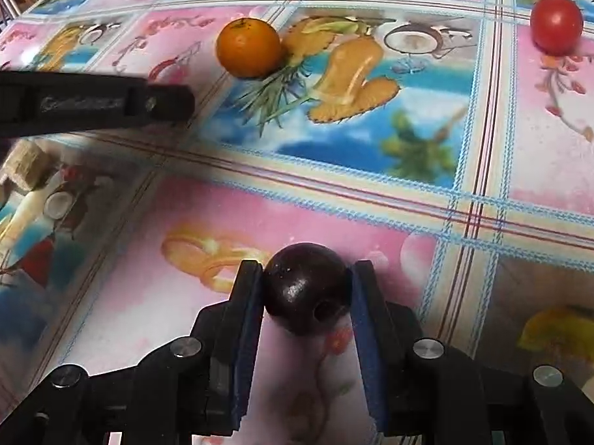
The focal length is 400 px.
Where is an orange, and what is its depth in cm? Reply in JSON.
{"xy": [248, 49], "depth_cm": 19.5}
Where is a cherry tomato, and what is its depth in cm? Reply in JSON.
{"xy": [556, 19], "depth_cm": 16.3}
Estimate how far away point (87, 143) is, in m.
0.212
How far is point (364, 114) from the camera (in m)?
0.177
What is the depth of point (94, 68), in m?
0.273
